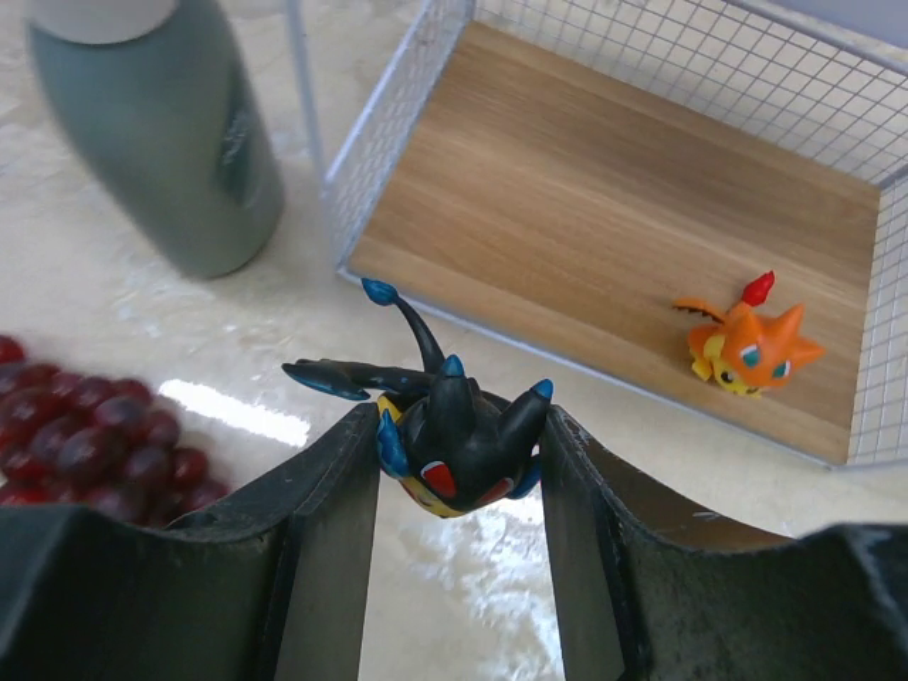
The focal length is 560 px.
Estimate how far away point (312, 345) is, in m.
0.291
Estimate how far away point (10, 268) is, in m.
0.282
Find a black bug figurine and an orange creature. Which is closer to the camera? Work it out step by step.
Black bug figurine: at (456, 446), depth ≈ 13.0 cm
Orange creature: at (748, 351), depth ≈ 24.7 cm
Depths: 13.0 < 24.7
Closer: black bug figurine
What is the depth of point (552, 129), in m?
0.335
